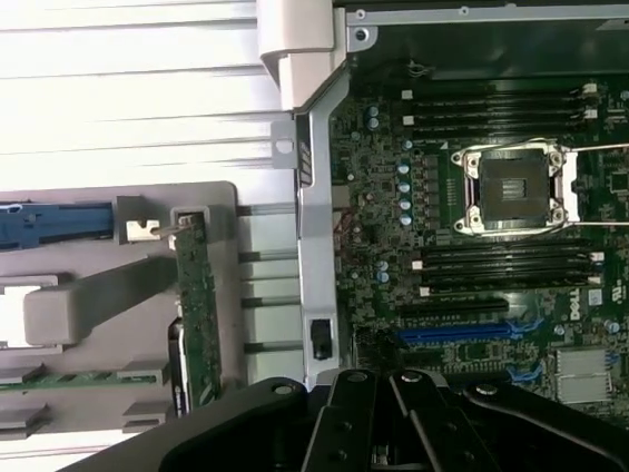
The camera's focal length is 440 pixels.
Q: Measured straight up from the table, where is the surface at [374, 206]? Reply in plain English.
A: It's 1.7 cm up.
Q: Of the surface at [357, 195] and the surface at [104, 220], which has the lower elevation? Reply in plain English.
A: The surface at [357, 195] is lower.
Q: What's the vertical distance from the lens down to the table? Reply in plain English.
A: The camera is at 37.6 cm.
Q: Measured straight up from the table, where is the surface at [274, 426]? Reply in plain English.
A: It's 28.5 cm up.
